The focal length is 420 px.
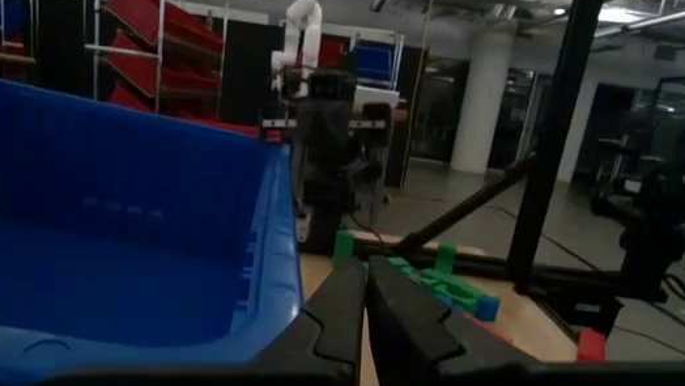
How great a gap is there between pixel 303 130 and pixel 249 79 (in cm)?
360.1

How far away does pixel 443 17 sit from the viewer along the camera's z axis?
593.3cm

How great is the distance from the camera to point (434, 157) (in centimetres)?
623.3

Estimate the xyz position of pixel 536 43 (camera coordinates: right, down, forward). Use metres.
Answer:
(2.766, -2.123, 6.119)

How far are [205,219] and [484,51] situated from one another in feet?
20.432

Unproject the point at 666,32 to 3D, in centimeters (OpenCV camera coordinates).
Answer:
(413.1, -205.1, 551.3)

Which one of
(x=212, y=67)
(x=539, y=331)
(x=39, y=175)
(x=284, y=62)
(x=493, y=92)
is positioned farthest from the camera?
(x=493, y=92)

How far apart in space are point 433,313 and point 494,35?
6.647 meters

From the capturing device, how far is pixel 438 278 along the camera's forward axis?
26.72 inches

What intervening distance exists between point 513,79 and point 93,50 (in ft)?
17.480

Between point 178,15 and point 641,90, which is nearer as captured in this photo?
point 178,15

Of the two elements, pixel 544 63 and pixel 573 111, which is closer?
pixel 573 111

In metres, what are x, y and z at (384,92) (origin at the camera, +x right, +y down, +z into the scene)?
(0.288, -0.685, 2.908)

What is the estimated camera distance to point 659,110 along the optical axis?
5.524 meters

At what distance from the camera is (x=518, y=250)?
0.787 meters

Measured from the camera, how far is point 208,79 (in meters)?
3.681

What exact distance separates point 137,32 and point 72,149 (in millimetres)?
2762

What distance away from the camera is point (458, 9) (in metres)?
5.953

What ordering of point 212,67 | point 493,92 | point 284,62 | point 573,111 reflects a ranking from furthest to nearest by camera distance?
point 493,92, point 212,67, point 284,62, point 573,111

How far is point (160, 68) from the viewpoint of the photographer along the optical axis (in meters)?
2.924

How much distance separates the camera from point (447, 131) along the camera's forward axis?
619.0 cm

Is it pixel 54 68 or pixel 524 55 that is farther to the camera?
pixel 524 55

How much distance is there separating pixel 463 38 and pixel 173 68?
14.005ft
